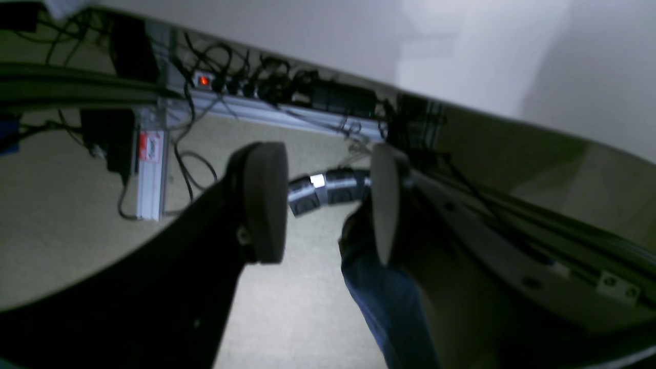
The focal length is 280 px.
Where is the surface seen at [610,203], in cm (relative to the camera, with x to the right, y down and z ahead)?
(110.2, 7.1, 108.3)

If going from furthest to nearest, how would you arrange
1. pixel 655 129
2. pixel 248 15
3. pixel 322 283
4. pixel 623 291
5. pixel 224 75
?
pixel 322 283
pixel 224 75
pixel 623 291
pixel 655 129
pixel 248 15

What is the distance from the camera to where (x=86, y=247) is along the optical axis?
906 mm

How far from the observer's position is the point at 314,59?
0.535ft

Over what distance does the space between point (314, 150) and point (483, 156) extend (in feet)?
1.847

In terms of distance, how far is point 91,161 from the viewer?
2.764 feet

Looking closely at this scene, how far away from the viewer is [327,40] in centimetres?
16.2

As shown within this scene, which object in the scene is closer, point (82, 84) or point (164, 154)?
point (82, 84)

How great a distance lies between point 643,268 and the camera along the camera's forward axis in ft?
1.125

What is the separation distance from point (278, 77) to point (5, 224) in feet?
3.147

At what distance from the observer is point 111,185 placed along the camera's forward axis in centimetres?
86.8

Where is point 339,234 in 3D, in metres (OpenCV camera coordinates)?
(0.036, 0.176, 1.005)

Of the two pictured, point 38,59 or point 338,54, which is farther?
point 38,59

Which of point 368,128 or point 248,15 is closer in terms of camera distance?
point 248,15

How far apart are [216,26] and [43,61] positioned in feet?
3.309

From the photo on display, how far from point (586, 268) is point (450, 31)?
43.5 centimetres

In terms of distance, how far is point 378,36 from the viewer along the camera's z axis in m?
0.166

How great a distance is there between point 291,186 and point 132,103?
46.6 cm

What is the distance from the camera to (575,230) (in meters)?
0.428

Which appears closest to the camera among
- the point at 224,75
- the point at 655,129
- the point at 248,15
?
the point at 248,15

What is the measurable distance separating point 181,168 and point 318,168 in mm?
426

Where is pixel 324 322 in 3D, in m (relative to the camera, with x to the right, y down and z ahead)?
(-0.017, 0.542, 1.106)

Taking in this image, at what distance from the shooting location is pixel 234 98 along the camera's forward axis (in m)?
0.773
